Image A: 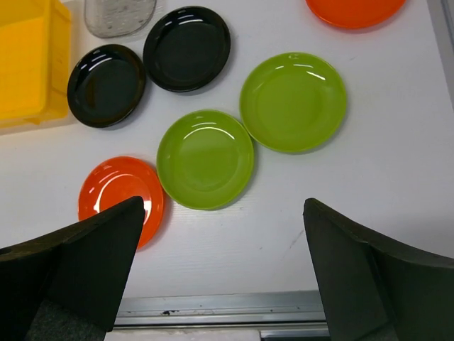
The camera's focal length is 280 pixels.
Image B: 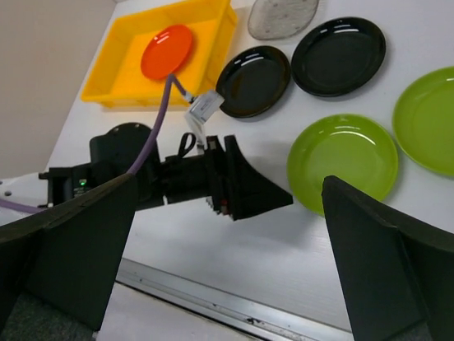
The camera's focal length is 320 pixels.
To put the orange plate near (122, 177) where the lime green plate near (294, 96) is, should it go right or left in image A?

right

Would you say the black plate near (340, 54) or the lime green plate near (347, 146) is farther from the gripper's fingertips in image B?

the black plate

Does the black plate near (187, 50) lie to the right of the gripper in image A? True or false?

false

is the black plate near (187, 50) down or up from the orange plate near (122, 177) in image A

up

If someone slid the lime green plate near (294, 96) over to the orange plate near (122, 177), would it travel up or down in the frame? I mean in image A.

down

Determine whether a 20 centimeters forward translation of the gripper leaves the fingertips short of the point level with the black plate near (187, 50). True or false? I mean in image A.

true

